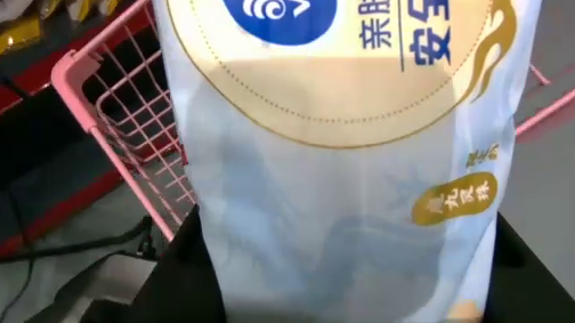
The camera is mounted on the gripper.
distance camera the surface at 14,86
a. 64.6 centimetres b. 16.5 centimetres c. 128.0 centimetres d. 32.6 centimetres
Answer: a
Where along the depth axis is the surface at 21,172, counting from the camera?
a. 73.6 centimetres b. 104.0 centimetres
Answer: b
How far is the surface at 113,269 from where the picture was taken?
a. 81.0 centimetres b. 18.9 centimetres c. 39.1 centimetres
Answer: a
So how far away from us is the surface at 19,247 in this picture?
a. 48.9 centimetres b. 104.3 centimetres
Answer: b
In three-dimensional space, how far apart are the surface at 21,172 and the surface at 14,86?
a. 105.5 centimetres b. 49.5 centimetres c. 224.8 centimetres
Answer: b
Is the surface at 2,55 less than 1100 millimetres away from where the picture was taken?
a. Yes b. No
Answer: a
